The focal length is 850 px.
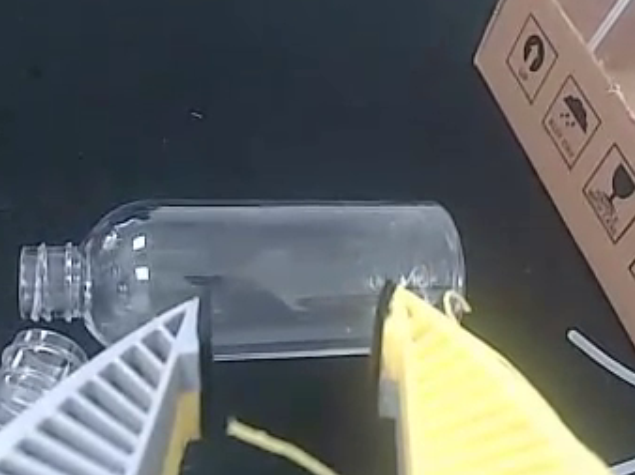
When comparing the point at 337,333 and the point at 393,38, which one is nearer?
the point at 337,333

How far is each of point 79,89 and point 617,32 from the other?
0.20 m

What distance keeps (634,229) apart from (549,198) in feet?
0.15

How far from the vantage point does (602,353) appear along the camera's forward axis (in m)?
0.27

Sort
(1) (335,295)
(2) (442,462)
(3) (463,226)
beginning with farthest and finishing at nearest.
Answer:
(3) (463,226) > (1) (335,295) > (2) (442,462)

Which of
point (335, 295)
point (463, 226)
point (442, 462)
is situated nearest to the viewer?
point (442, 462)

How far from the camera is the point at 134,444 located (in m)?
0.10

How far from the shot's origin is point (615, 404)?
10.45 inches

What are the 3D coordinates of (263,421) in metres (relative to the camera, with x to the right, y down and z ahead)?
(-0.014, 0.049, 0.232)

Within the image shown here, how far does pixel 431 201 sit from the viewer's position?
299 mm

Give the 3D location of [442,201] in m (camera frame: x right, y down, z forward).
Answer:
(0.044, -0.013, 0.301)

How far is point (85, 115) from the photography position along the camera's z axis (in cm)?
28.2

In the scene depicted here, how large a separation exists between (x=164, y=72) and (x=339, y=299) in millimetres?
129

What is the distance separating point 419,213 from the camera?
0.24 meters

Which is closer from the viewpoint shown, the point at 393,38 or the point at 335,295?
the point at 335,295

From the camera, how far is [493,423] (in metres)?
0.10

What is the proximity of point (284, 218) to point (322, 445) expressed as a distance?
62mm

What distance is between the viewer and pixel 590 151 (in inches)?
11.44

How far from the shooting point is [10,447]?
0.10 m

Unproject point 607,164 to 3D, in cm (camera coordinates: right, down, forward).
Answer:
(9.6, -2.4, 28.4)

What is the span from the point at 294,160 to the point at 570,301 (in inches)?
4.07

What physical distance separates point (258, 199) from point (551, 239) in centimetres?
10.5

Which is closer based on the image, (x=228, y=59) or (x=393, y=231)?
(x=393, y=231)
